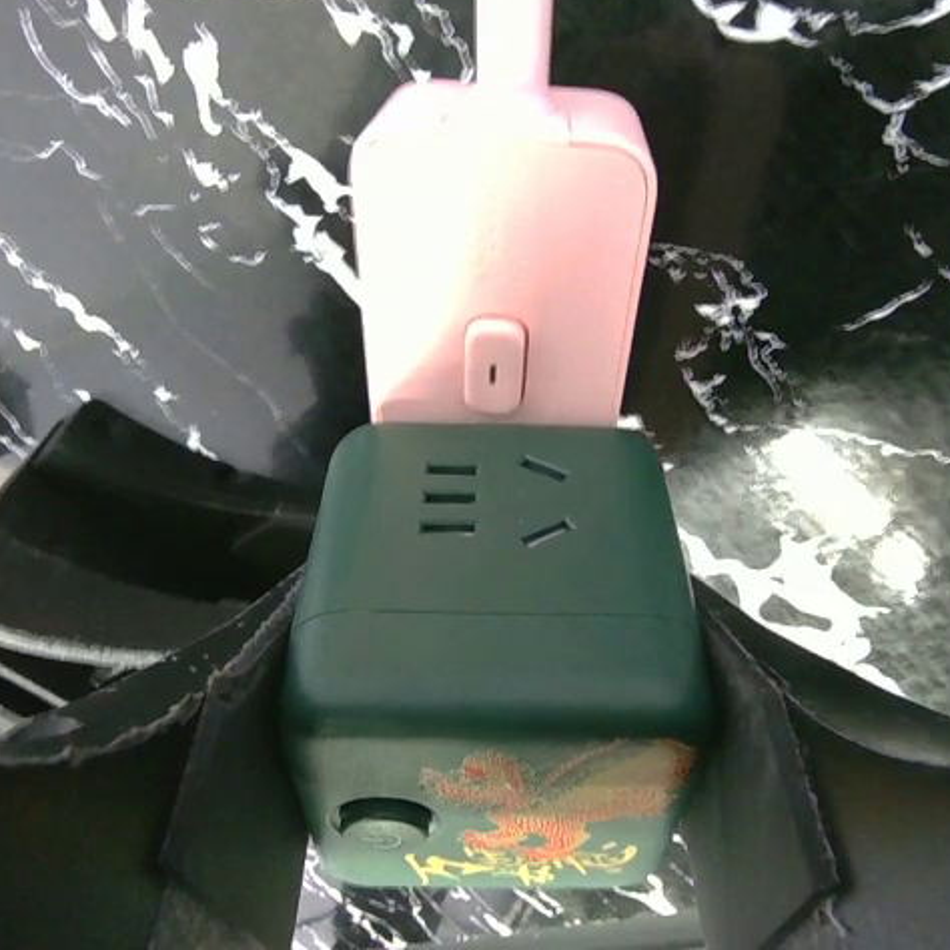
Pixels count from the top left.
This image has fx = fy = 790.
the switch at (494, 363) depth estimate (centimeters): 12.9
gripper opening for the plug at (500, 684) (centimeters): 5.4
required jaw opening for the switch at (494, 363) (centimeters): 1.0
